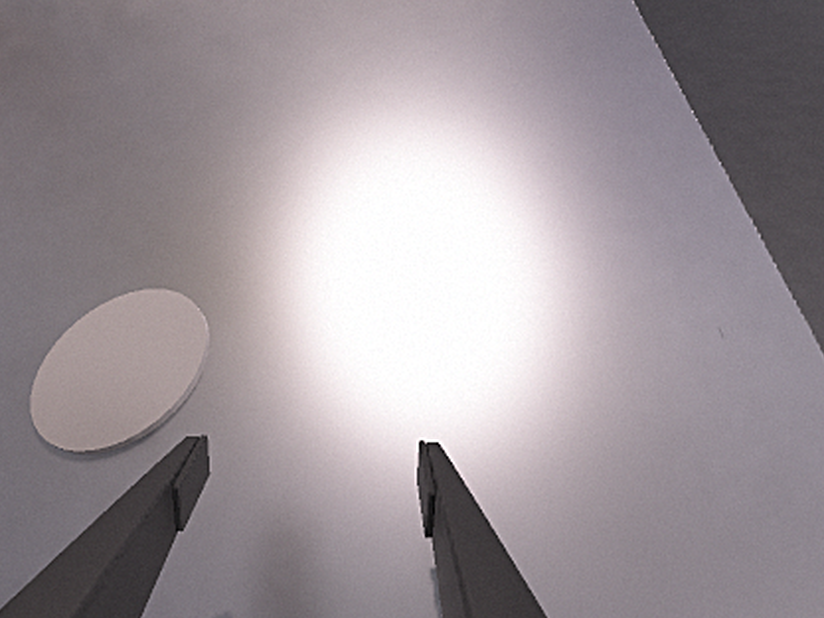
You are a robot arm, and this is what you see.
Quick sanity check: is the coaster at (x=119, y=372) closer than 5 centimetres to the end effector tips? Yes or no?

no

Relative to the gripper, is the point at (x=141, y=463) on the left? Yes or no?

yes

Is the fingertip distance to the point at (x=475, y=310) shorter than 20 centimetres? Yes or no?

yes

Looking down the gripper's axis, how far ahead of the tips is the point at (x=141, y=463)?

4.1 centimetres or so.

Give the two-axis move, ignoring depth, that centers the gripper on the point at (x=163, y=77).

Correction is 17.2 centimetres left and 15.2 centimetres up.

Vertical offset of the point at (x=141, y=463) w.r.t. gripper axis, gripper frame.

Jog 3.4 centimetres down.

